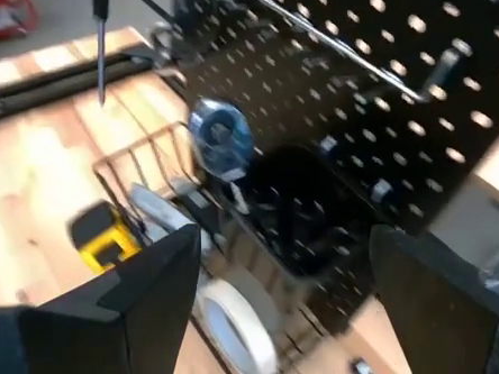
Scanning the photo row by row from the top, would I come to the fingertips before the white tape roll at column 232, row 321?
Yes.
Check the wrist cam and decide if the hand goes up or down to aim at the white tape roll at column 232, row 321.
To line up on the white tape roll at column 232, row 321, the camera view shows the gripper should go down.
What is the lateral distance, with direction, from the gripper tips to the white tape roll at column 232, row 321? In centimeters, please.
The lateral shift required before the jaws line up with the white tape roll at column 232, row 321 is 2.8 cm to the left.
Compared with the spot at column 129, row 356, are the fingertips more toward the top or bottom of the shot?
The fingertips are closer to the top edge than the spot at column 129, row 356.
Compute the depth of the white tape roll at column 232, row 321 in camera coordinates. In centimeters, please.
The range from the camera to the white tape roll at column 232, row 321 is 31.5 cm.
